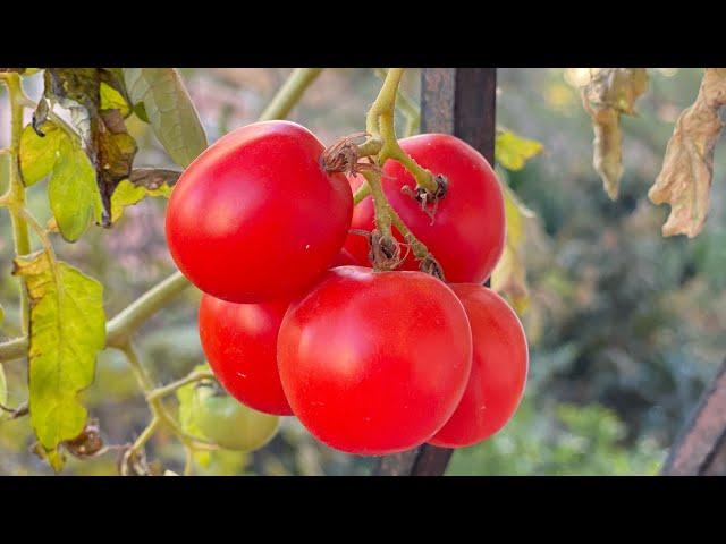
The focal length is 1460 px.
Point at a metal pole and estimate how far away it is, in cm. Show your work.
Pixel: (475, 126)
Edges: (414, 473), (465, 68)
Apparent size = √((465 − 414)² + (473 − 68)²) = 408 px
True size ≈ 17.5 cm
Depth = focal length × true size / apparent size = 1460 × 17.5 / 408 = 62.6 cm
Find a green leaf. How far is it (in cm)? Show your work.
Pixel: (60, 347)
Edges: (58, 261), (58, 469)
Apparent size = 469 − 261 = 208 px
True size ≈ 7.9 cm
Depth = focal length × true size / apparent size = 1460 × 7.9 / 208 = 55.5 cm
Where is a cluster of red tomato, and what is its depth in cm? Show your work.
Pixel: (337, 302)
Edges: (184, 176), (514, 407)
Apparent size = √((514 − 184)² + (407 − 176)²) = 403 px
True size ≈ 12.5 cm
Depth = focal length × true size / apparent size = 1460 × 12.5 / 403 = 45.3 cm
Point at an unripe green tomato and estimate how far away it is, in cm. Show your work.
Pixel: (231, 421)
Edges: (194, 401), (271, 439)
Apparent size = √((271 − 194)² + (439 − 401)²) = 86 px
True size ≈ 3.9 cm
Depth = focal length × true size / apparent size = 1460 × 3.9 / 86 = 66.2 cm
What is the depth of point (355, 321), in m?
0.45
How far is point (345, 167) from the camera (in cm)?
44.8
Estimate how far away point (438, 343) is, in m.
0.45
